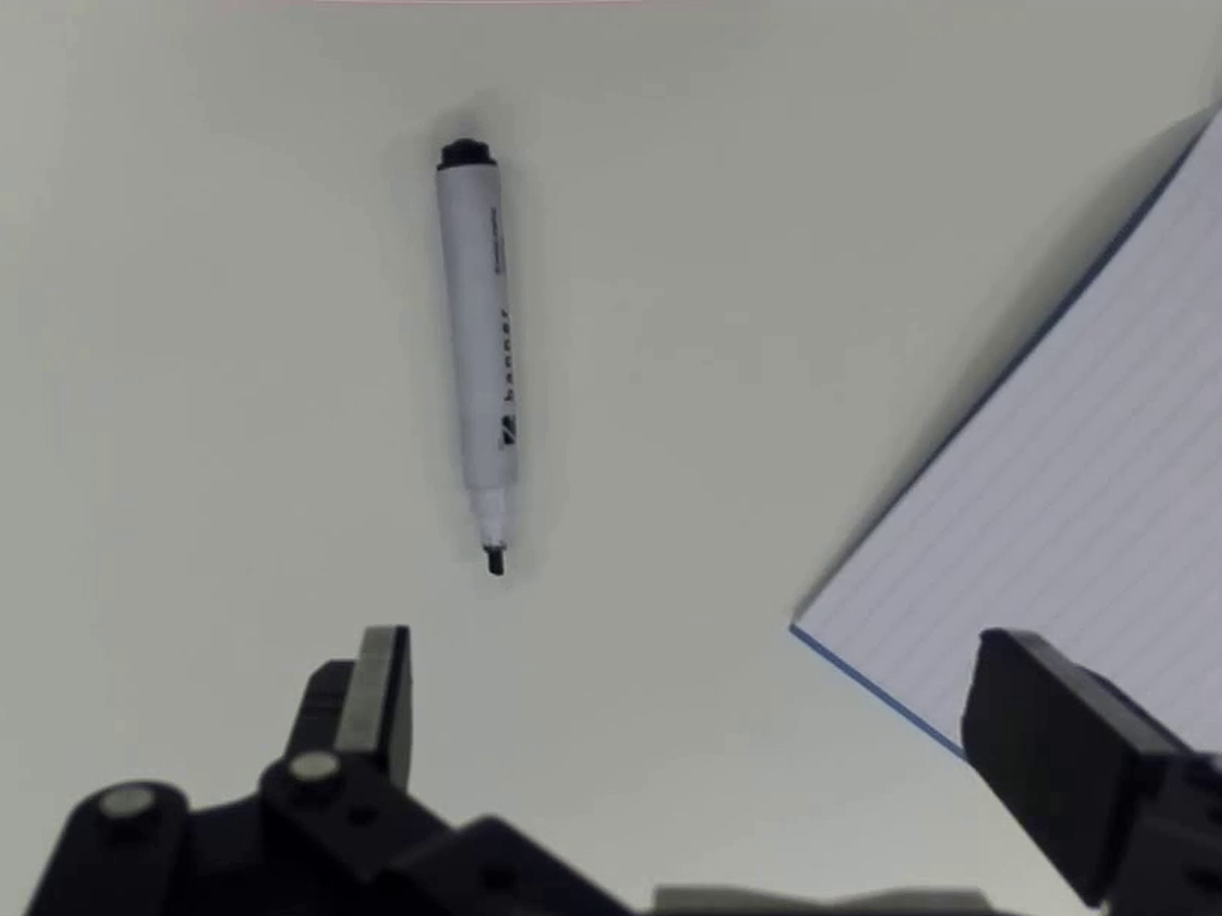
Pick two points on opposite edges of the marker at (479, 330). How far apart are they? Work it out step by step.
Real span ≈ 12.1 cm
Edges: (464, 139), (500, 574)
Span in pixels = √((500 - 464)² + (574 - 139)²) = 436 px
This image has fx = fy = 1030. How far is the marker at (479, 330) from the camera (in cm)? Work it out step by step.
Depth = focal length · real span / span in pixels = 1030 · 12.1 / 436 = 28.6 cm
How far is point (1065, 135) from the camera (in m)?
0.272
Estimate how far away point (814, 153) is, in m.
0.280
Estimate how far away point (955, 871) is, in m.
0.309
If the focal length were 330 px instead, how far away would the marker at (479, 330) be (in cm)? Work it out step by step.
Depth = focal length · real span / span in pixels = 330 · 12.1 / 436 = 9.2 cm
